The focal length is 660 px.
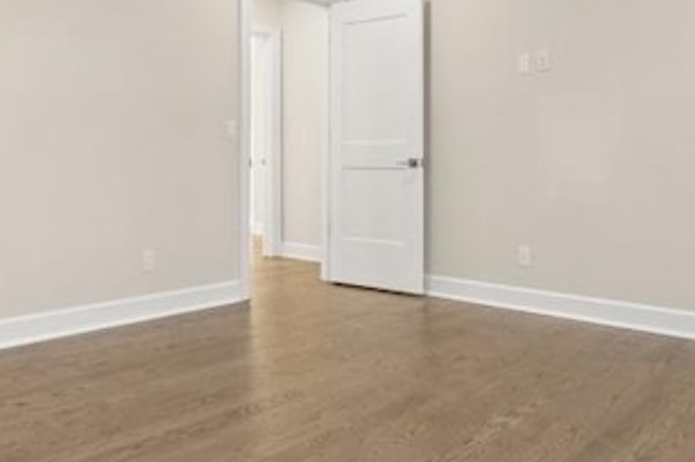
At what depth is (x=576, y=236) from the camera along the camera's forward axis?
13.4ft

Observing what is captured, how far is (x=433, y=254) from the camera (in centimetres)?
481

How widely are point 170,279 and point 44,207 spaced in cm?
92

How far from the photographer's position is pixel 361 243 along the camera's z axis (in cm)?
508

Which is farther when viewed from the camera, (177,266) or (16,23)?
(177,266)

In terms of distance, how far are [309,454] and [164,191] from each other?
2.33 metres

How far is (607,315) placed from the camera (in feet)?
13.0

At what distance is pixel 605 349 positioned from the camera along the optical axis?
3422 millimetres

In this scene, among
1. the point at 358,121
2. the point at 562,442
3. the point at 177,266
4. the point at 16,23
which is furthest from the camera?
the point at 358,121

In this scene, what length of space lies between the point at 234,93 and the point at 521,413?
9.25 ft

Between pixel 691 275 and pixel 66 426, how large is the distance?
10.3ft

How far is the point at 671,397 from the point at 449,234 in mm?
2143

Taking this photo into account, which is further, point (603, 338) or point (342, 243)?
point (342, 243)

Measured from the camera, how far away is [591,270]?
4.03 meters

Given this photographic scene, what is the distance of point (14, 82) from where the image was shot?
3.36 m

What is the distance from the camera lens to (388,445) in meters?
2.28

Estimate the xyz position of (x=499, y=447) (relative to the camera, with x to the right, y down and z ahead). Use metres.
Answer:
(0.50, 0.70, 2.27)

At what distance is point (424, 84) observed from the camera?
467cm

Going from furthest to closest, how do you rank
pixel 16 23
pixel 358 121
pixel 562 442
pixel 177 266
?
pixel 358 121 > pixel 177 266 > pixel 16 23 > pixel 562 442

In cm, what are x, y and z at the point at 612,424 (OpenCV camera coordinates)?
(95, 68, 248)

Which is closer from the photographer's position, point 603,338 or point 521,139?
point 603,338

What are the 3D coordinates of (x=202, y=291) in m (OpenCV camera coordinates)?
(-0.94, 0.37, 4.33)

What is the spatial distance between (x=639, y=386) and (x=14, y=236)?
3072 millimetres
